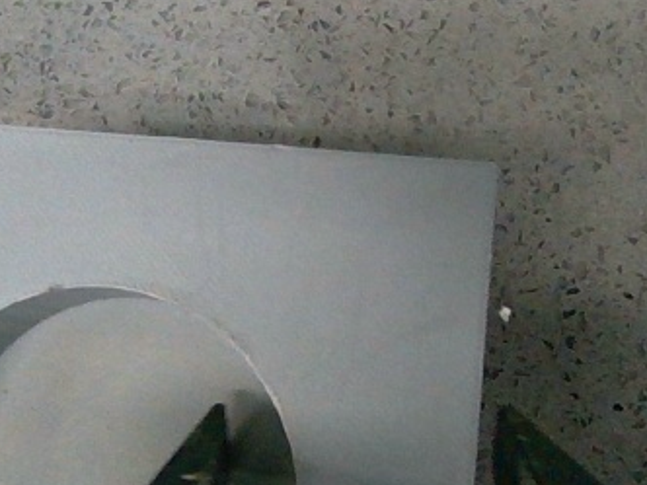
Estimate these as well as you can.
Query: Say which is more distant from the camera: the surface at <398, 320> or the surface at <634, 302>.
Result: the surface at <634, 302>
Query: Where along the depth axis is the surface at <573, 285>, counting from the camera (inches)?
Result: 6.7 inches
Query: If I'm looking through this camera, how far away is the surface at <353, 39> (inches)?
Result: 7.1 inches
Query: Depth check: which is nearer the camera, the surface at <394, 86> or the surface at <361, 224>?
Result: the surface at <361, 224>
